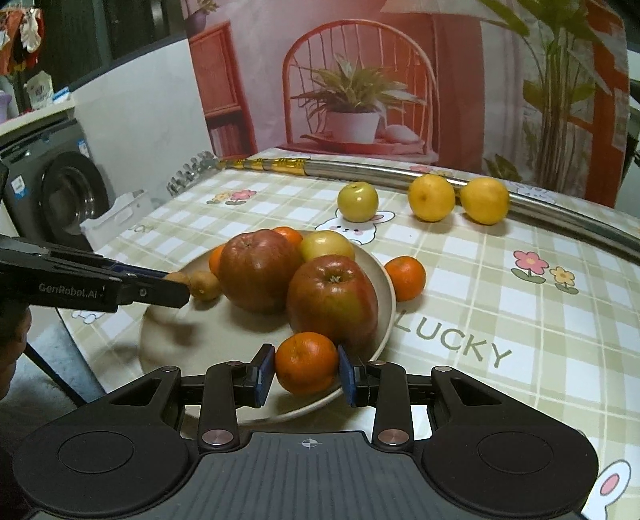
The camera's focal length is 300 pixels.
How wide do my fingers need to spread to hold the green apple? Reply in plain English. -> A gripper closing on the green apple needs an opening of about 4.8 cm.
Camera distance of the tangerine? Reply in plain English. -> In this image, the depth of the tangerine is roughly 13.1 cm.
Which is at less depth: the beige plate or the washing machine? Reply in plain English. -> Of the beige plate and the washing machine, the camera is closer to the beige plate.
